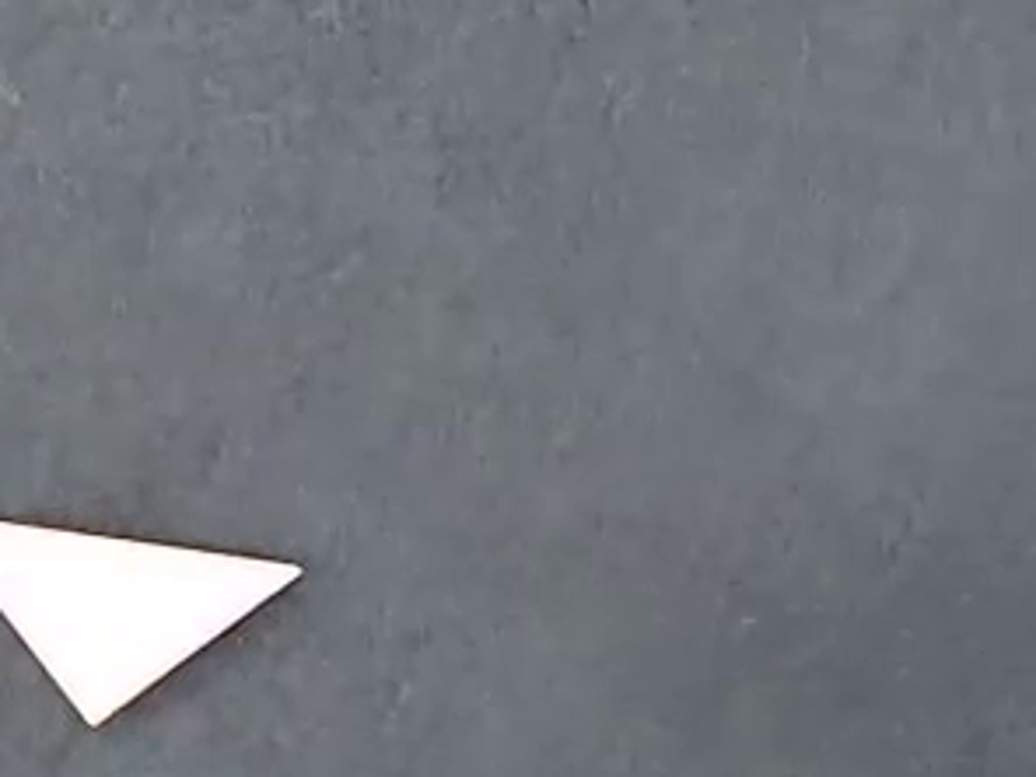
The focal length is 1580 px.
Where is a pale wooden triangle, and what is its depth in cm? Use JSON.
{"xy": [117, 603], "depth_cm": 21.8}
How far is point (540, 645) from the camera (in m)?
0.232
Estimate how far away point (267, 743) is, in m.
0.228
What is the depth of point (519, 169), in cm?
22.2
